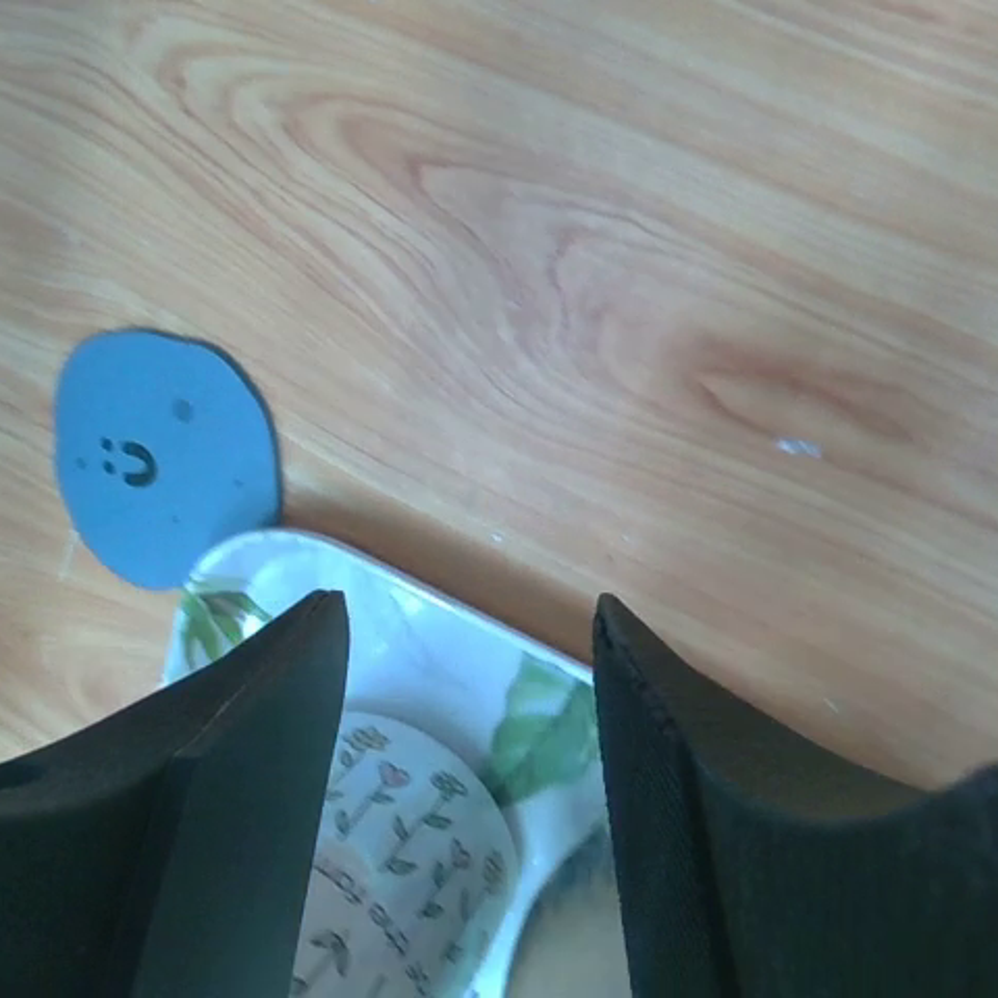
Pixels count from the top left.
If this photo were printed as a transparency, would the blue coaster at (165, 448) appear on the right or left when viewed face-up?
Answer: left
For the longest reach from an image edge to the blue coaster at (165, 448), should the arm enter from the right or left edge?
Answer: right
